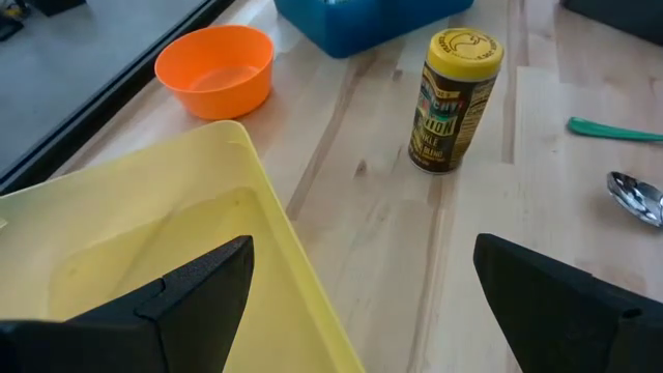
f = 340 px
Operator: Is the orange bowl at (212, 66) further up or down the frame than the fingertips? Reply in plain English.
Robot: The orange bowl at (212, 66) is further up in the frame.
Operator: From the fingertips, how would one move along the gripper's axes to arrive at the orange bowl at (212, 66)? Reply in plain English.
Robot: That's 152 mm to the left, 57 mm up and 314 mm forward.
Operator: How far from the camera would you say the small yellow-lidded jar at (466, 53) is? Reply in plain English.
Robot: 214 mm or so.
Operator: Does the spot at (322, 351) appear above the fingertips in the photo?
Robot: Nope.
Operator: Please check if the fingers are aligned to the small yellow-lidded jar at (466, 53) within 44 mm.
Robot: Nope
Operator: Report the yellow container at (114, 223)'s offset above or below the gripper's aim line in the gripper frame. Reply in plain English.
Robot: For the arm to point straight at the yellow container at (114, 223), its up/down shift in gripper coordinates is 59 mm down.
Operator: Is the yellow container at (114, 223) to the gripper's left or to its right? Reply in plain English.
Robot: I'm going with left.
